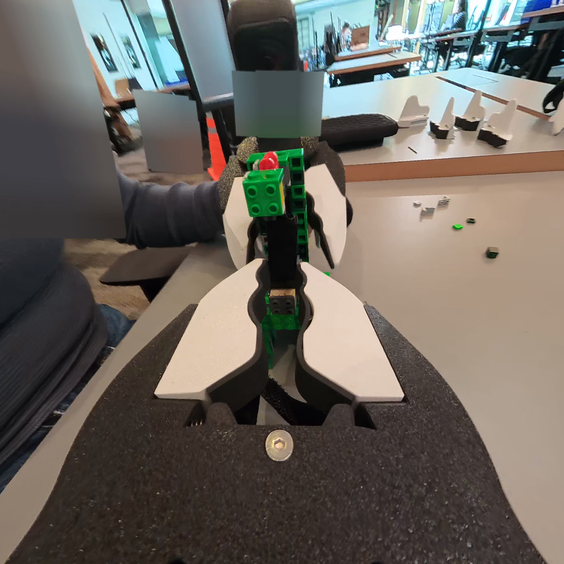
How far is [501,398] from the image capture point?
15.9 centimetres

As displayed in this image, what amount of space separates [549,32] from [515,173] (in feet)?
12.041

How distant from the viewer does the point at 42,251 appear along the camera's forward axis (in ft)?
0.744

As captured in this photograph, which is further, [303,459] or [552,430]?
[552,430]

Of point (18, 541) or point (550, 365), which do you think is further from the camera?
point (550, 365)

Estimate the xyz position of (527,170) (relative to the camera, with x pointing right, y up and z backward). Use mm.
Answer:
(386, 175, -373)

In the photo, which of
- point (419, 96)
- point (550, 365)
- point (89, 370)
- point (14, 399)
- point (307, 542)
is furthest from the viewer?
point (419, 96)

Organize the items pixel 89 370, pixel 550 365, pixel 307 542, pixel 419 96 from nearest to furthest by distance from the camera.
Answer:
pixel 307 542, pixel 550 365, pixel 89 370, pixel 419 96

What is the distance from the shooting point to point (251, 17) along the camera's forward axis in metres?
0.142

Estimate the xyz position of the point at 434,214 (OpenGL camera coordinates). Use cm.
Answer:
(21.1, 9.4, -32.8)

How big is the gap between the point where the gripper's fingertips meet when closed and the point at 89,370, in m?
0.245

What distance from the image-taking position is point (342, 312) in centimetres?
9.1

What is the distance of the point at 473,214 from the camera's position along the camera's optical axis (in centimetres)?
31.4

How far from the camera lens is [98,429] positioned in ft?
0.181

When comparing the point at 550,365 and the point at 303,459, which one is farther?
the point at 550,365

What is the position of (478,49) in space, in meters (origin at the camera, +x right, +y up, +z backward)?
(3.017, 3.578, -3.641)

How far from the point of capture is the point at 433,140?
455 millimetres

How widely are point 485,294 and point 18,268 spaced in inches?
16.61

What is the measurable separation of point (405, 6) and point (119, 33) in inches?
213.34

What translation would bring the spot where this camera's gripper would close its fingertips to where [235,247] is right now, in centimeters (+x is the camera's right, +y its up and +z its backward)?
(-3.3, 1.4, -2.3)

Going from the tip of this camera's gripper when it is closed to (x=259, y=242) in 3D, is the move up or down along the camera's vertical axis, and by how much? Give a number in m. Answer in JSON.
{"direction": "up", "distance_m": 0.036}

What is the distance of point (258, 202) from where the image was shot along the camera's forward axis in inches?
4.21

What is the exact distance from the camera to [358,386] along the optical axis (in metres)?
0.065

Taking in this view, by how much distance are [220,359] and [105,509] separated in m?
0.037

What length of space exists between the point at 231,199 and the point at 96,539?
0.182 meters

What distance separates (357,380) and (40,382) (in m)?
0.285

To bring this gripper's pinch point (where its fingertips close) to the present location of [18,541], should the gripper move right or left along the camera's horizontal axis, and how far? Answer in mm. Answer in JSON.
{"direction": "left", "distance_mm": 156}
